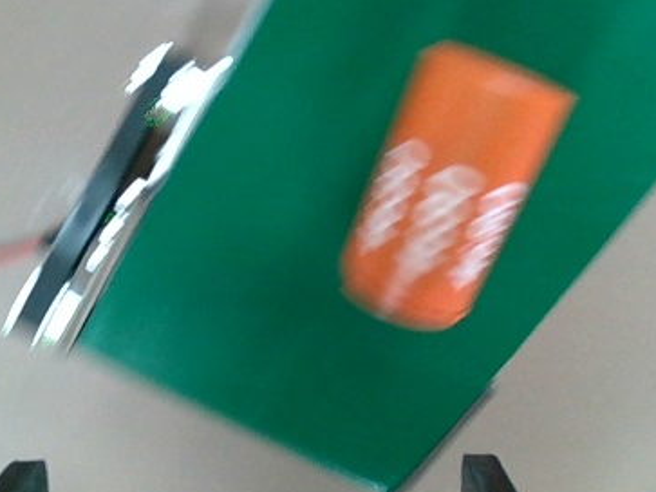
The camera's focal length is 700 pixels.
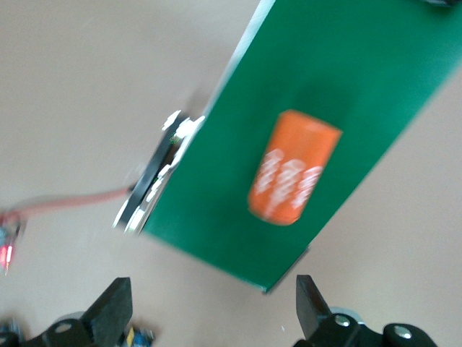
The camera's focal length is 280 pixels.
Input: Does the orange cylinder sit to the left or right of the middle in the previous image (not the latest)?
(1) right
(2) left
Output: (1)
